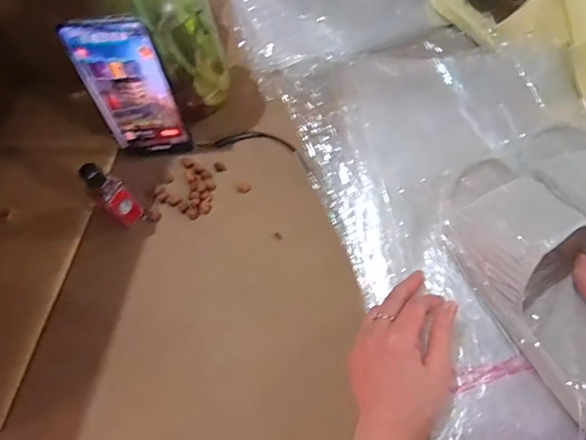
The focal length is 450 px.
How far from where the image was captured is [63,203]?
20.03 inches

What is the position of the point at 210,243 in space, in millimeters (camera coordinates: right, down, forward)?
(-84, 24, 509)

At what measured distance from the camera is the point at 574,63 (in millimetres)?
480

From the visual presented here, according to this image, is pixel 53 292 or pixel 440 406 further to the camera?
pixel 53 292

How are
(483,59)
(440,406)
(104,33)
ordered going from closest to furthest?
(440,406) → (104,33) → (483,59)

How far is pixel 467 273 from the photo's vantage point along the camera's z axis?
0.414 metres

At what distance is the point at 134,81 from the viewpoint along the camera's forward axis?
47.3 cm

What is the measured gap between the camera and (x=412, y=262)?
44.2 centimetres

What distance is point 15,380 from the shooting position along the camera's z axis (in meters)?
0.444

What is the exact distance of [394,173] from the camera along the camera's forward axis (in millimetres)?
474

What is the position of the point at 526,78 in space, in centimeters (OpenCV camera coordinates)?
(28.6, -17.4, 50.8)

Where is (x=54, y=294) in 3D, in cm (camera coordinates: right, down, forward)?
(-21.7, 6.8, 47.6)

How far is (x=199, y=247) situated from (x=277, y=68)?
24.9cm

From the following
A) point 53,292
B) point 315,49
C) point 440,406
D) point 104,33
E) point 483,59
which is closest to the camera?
point 440,406

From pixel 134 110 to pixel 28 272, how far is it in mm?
182

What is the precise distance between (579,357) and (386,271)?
0.625 feet

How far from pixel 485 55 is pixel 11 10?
52.6cm

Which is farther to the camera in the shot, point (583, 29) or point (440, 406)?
point (583, 29)

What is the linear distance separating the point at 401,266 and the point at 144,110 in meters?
0.309

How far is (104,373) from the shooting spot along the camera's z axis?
0.458 metres

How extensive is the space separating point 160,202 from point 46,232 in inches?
4.12

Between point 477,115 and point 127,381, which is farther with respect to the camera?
point 477,115

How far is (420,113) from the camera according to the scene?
0.513m
